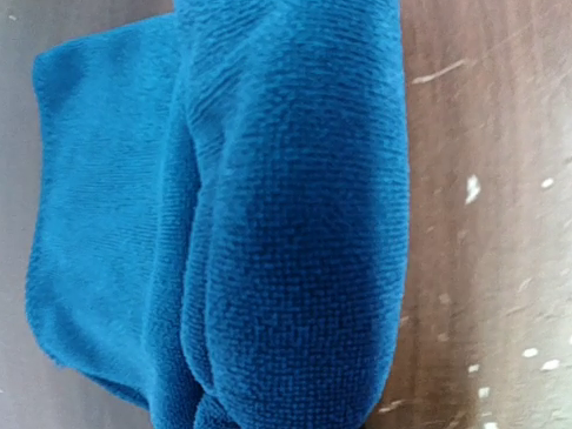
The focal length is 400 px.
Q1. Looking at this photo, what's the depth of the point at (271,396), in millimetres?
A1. approximately 63 mm

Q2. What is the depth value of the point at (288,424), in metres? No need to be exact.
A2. approximately 0.06 m

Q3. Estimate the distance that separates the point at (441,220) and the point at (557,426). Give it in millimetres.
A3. approximately 69 mm

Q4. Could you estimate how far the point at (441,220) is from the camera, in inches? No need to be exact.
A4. approximately 4 in

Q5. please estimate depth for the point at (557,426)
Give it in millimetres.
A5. approximately 81 mm

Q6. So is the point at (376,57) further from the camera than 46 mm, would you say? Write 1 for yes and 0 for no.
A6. 1

